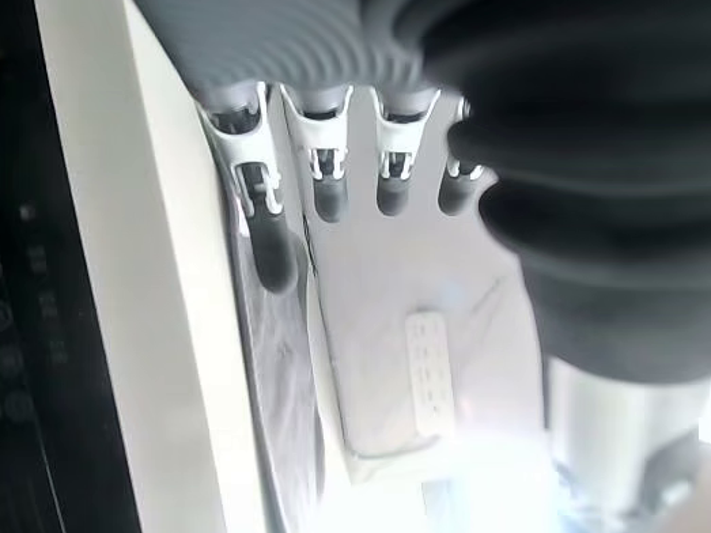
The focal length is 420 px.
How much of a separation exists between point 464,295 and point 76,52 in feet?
2.115

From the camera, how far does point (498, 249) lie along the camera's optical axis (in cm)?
75.0

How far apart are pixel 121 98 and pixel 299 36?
0.174 meters

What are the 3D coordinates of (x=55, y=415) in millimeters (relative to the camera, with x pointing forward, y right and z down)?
(249, -171, 86)

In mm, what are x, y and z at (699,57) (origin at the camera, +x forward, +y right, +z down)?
(47, 40, -24)

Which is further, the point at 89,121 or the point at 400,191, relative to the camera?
the point at 89,121

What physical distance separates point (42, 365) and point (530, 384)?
2.364ft

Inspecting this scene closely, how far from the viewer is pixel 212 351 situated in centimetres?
22.7

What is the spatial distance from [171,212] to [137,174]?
2.2 centimetres

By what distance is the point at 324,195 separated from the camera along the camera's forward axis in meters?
0.150

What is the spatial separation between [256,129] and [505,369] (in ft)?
2.419

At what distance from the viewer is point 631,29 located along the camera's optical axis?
0.048 meters

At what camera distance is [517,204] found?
0.068 metres

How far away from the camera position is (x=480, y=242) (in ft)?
2.465

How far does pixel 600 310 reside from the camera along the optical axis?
64mm

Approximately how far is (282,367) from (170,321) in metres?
0.139

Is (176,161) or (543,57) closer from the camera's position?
(543,57)

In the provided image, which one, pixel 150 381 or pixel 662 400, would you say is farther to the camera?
pixel 150 381

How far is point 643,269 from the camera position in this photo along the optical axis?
0.057 metres

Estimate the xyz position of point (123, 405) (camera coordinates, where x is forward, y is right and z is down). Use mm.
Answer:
(206, -111, 67)

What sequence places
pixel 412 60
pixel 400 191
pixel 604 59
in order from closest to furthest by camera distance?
pixel 604 59 → pixel 412 60 → pixel 400 191

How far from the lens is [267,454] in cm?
26.0

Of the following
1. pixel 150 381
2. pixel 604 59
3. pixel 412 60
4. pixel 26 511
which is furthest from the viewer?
pixel 26 511
